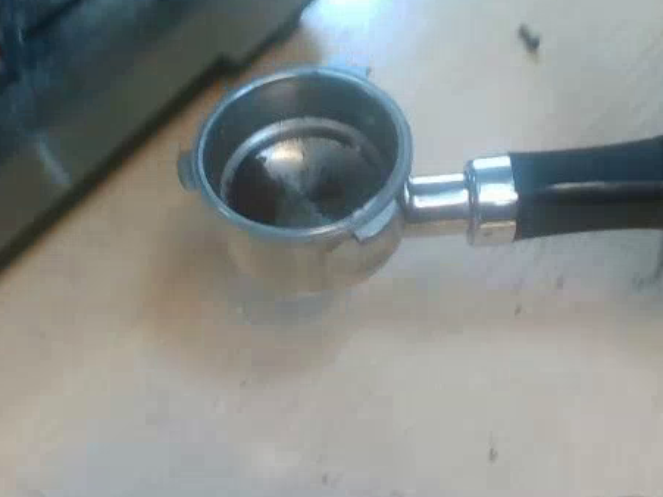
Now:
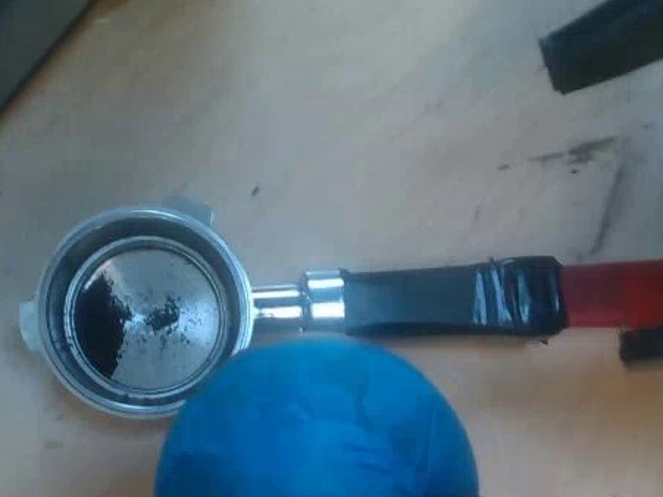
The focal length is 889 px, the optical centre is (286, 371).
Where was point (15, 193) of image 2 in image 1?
[130, 221]
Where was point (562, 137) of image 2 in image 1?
hidden
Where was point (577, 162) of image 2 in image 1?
hidden
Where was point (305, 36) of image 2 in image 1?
hidden
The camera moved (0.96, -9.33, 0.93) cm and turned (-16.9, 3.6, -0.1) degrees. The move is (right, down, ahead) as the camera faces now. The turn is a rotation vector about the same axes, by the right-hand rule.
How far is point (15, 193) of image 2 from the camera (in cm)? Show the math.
Same point in image 1: (130, 221)
Lens distortion: small
Without the rotation = (130, 221) rotated by (16.9, -3.6, 0.1) degrees = (53, -77)
Disparity in y = -77 - 193 = -270 px
Pixels from centre = -77 - 371 = -448 px
Depth = (focal length * move down - pixels from centre * move ahead) / disparity = (889 * (-9.33) - (-448) * 0.93) / (-270) = (-8294.37 - (-416.64)) / (-270) = -7877.73 / (-270) = 29.2 cm
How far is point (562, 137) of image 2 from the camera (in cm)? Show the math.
Same point in image 1: hidden, so can't triangulate
Estimated depth: about 33.1 cm
